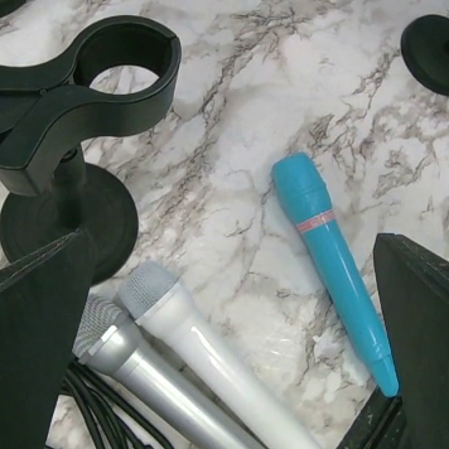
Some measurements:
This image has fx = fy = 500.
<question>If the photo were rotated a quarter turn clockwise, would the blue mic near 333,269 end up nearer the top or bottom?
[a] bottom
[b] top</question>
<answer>[a]</answer>
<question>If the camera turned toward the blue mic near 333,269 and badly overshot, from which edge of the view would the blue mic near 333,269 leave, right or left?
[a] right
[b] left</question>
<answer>[b]</answer>
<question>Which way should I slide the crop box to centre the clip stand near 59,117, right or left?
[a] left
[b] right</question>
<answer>[a]</answer>
